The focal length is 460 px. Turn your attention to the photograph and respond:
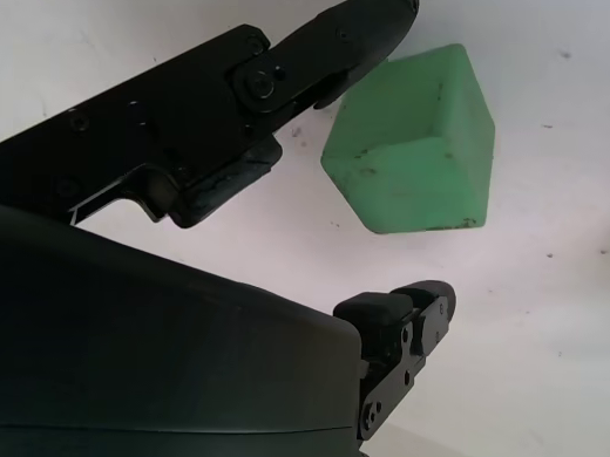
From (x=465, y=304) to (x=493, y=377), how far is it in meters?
0.13

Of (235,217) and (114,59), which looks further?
(235,217)

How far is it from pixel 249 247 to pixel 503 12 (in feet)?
0.77

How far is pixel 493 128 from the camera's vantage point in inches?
7.39

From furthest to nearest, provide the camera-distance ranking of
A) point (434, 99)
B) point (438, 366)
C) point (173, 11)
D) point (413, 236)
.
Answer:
point (438, 366) → point (413, 236) → point (173, 11) → point (434, 99)

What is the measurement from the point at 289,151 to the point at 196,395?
18.8 centimetres

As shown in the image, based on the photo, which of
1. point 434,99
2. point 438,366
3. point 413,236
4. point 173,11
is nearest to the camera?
point 434,99

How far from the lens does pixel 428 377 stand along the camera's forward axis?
44.6cm

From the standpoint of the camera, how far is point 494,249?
0.26 meters

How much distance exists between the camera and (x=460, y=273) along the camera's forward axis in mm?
285

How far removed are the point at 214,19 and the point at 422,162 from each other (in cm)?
11.2

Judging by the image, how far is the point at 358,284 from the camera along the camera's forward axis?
33.4 centimetres

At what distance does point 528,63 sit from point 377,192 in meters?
0.07

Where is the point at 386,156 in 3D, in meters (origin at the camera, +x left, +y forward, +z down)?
(-0.026, 0.145, -0.023)

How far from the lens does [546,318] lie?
0.973 ft

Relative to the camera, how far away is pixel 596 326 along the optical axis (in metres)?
0.29

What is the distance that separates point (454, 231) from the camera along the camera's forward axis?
10.00 inches

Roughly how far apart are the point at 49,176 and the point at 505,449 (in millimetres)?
628

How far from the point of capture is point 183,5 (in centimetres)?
19.2

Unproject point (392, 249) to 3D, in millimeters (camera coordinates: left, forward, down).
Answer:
(-54, 286, 13)

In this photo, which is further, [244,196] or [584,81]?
[244,196]

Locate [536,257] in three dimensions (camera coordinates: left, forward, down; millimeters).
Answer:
(-128, 249, 16)
